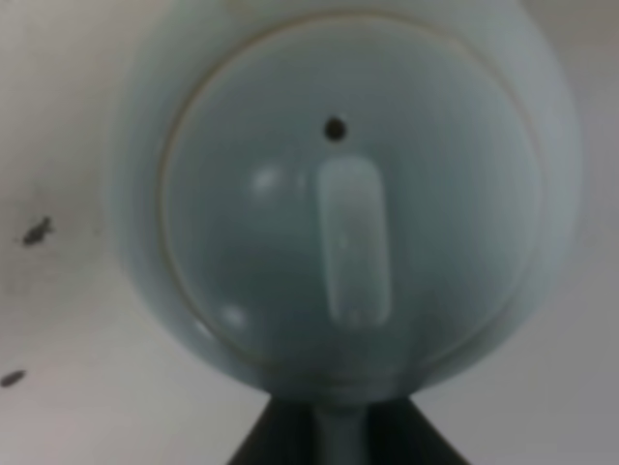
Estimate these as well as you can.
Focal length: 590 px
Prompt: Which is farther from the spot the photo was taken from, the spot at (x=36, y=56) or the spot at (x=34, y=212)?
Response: The spot at (x=34, y=212).

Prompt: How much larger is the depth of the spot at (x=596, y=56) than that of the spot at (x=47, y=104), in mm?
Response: Roughly 49 millimetres farther from the camera.

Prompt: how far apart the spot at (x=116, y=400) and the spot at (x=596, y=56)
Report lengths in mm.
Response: About 255 millimetres, straight-line.

